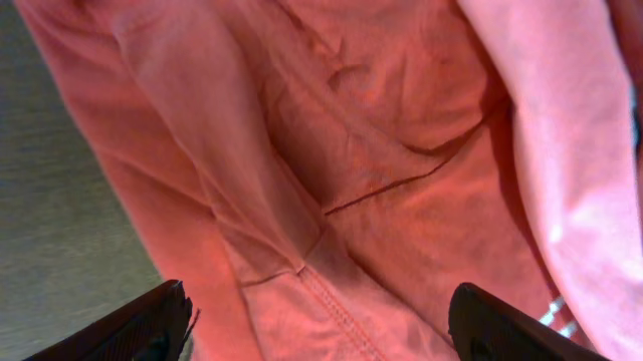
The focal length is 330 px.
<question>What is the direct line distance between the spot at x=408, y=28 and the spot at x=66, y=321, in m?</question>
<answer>Somewhere around 0.226 metres.</answer>
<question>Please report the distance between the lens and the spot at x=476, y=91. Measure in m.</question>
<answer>Roughly 0.162 metres.</answer>
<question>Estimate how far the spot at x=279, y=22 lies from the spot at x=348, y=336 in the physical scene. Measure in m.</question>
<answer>Somewhere around 0.151 metres.</answer>
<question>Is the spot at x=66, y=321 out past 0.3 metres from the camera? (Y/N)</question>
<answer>N</answer>
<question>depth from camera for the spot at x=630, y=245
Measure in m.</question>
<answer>Roughly 0.148 metres from the viewpoint.</answer>
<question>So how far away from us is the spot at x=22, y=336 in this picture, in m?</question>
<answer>Close to 0.157 metres.</answer>
